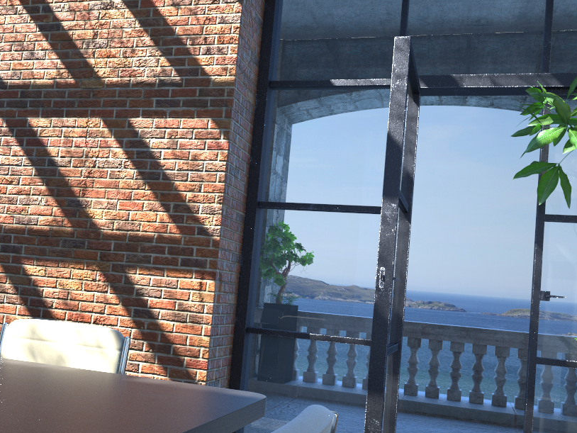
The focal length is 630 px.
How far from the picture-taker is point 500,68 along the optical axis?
12.9 feet

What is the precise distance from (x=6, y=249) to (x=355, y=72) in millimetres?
2587

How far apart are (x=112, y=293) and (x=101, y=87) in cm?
134

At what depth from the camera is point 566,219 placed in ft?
12.1

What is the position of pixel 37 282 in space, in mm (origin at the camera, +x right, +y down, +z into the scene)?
(-1628, 428, 4038)

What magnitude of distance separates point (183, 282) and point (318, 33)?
1892mm

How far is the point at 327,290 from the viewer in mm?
4003

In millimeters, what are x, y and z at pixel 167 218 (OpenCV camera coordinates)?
(-743, 14, 3853)

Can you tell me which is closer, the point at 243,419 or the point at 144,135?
the point at 243,419

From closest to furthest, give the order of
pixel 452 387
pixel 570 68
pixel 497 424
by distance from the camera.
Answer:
pixel 570 68 < pixel 497 424 < pixel 452 387

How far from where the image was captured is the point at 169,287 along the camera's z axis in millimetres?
3783

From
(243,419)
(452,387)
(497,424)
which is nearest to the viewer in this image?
(243,419)

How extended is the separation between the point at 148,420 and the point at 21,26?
3.85 m

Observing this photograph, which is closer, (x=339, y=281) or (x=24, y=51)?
(x=339, y=281)

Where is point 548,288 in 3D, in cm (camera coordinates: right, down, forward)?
(151, 42, 366)

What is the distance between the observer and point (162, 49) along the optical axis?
4035 mm

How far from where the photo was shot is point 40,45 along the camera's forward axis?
14.1 ft

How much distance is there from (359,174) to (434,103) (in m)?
4.09

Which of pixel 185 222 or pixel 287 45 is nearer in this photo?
pixel 185 222

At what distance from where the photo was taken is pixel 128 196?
3946 mm

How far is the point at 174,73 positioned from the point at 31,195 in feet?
4.10

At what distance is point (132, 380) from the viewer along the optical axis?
1.80 meters

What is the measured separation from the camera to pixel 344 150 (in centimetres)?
411
